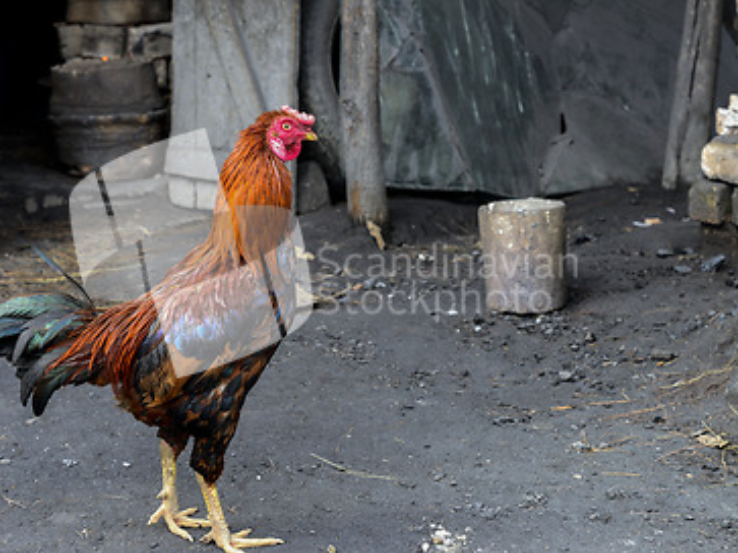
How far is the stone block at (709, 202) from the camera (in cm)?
709.4
